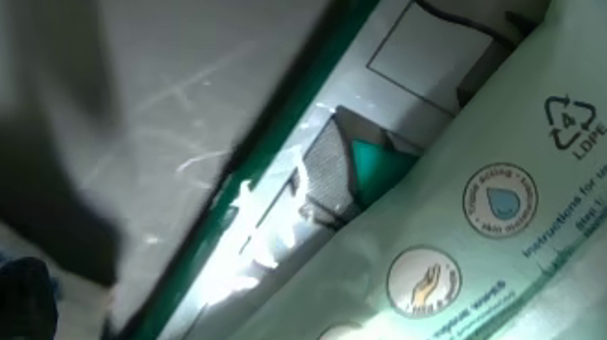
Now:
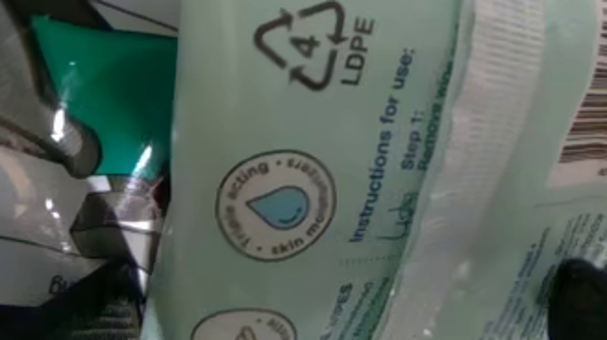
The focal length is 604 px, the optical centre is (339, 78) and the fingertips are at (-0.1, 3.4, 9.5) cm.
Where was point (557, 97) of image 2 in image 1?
out of view
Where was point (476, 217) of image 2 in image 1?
[605, 285]
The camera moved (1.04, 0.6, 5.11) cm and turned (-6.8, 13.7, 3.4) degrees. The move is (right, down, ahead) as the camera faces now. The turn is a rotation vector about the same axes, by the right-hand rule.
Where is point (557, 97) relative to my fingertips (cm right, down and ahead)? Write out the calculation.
Same point in image 1: out of view, so can't triangulate
Depth by eye ~ 7.8 cm
Right of the camera = (x - centre x) * depth / focal length = (557 - 339) * 7.8 / 604 = 2.8 cm
Down from the camera = (y - centre y) * depth / focal length = (97 - 78) * 7.8 / 604 = 0.2 cm
Offset = (right, down, depth) - fingertips = (2.8, 0.2, 7.8) - (-0.1, 3.4, 9.5) = (2.9, -3.2, -1.7) cm
Would closing now pinch that exact spot? no
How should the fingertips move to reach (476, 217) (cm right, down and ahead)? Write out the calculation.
Same point in image 1: (605, 285)
Lens distortion: too large to triangulate
Depth by eye ~ 8.3 cm
Right of the camera = (x - centre x) * depth / focal length = (476 - 339) * 8.3 / 604 = 1.9 cm
Down from the camera = (y - centre y) * depth / focal length = (217 - 78) * 8.3 / 604 = 1.9 cm
Offset = (right, down, depth) - fingertips = (1.9, 1.9, 8.3) - (-0.1, 3.4, 9.5) = (2.0, -1.5, -1.2) cm
Would closing now pinch that exact spot? no
